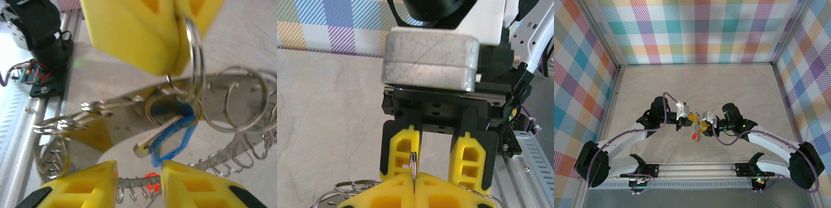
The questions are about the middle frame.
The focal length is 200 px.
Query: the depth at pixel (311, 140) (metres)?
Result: around 0.370 m
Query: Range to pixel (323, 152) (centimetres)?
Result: around 35.1 cm
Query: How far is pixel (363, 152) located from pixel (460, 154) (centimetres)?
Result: around 26.6 cm
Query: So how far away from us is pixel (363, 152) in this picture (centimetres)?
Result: around 35.9 cm
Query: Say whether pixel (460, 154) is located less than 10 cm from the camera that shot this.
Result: no
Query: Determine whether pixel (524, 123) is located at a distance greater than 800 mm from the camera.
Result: no
